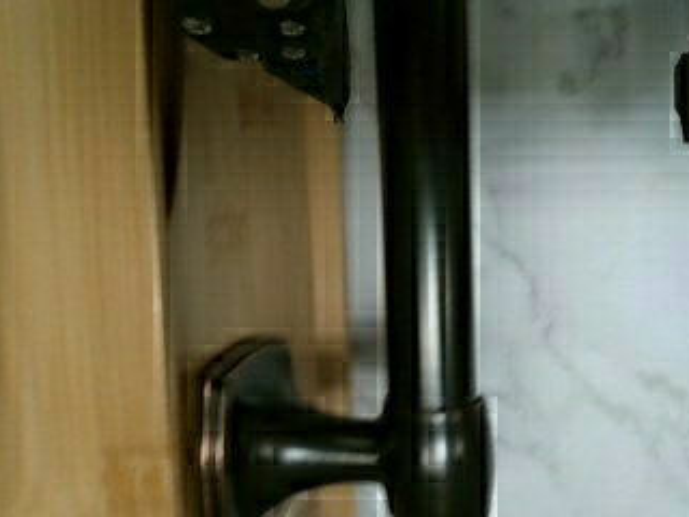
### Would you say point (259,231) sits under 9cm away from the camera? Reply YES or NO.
NO

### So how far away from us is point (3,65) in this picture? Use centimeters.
12.7cm

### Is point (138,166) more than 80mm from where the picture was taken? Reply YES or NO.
YES

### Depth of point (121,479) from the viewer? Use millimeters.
127mm

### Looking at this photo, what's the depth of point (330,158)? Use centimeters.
22.9cm

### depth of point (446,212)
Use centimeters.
14.7cm

